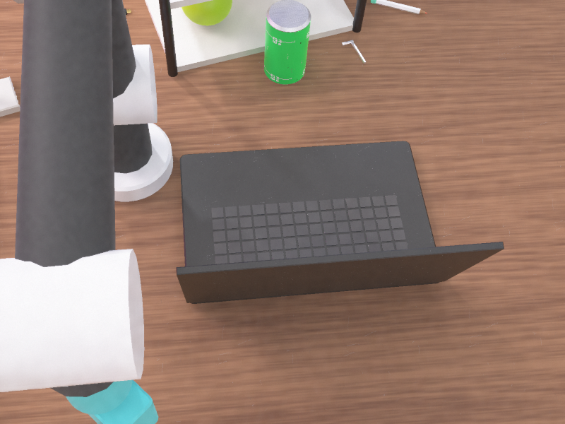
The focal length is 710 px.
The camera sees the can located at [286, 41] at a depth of 104.0 centimeters.
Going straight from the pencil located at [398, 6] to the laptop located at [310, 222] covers 46.6 centimeters.
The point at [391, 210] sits 100.0 centimeters from the camera.
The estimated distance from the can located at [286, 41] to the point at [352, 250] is 32.4 centimeters.
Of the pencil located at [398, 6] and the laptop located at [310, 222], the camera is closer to the laptop.
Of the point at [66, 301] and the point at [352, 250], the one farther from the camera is the point at [352, 250].
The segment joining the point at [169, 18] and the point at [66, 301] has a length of 62.9 centimeters.
